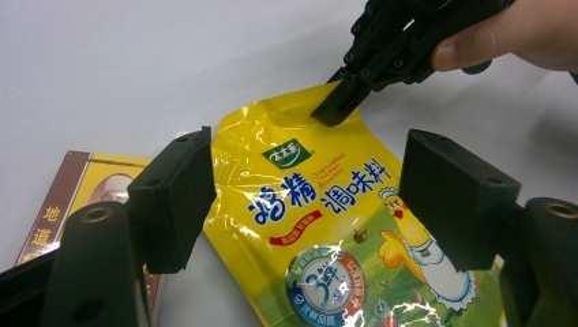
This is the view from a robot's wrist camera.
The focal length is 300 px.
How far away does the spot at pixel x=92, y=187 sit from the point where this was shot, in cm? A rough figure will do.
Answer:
~14 centimetres
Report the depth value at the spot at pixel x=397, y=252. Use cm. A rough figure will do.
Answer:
~17 centimetres
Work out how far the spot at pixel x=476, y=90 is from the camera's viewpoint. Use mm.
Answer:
~306 millimetres
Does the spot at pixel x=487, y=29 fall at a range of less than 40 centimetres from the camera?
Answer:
Yes
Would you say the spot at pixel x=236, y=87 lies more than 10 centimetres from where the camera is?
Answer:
Yes
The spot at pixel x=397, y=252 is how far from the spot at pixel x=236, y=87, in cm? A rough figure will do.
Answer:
~16 centimetres
